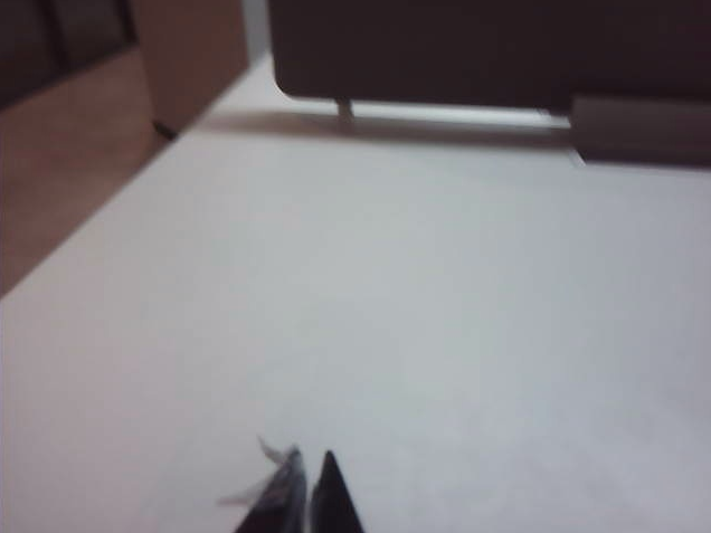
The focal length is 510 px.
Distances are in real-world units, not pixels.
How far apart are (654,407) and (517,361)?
0.081 m

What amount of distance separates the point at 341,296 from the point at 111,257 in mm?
193

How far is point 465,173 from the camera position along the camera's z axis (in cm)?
57.6

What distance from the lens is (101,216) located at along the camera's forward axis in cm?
47.0

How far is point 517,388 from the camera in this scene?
1.017ft

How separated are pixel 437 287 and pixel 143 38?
218.4cm

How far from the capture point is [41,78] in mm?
3040

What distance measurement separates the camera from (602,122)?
25.60 inches

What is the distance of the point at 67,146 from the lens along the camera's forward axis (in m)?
2.358

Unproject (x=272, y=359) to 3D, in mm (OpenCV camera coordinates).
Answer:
(-53, 59, 325)

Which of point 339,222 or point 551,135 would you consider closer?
point 339,222

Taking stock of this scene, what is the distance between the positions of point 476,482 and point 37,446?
227 millimetres

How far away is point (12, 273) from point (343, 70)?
4.529 feet

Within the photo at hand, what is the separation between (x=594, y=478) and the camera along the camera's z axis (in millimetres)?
259

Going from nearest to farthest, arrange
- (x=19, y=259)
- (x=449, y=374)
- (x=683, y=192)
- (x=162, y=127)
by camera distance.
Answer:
1. (x=449, y=374)
2. (x=683, y=192)
3. (x=19, y=259)
4. (x=162, y=127)

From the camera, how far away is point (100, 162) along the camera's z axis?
222.4 cm

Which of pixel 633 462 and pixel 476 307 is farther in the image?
pixel 476 307

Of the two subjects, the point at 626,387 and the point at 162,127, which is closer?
the point at 626,387

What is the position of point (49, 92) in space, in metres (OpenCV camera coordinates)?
(-1.799, -1.027, 3.030)

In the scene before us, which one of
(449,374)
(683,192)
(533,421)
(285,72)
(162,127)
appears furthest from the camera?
(162,127)

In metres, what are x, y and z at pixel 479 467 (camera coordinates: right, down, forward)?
(0.064, 0.104, 0.263)

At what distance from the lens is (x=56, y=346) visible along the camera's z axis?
1.082ft

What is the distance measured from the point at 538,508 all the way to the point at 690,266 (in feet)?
0.965
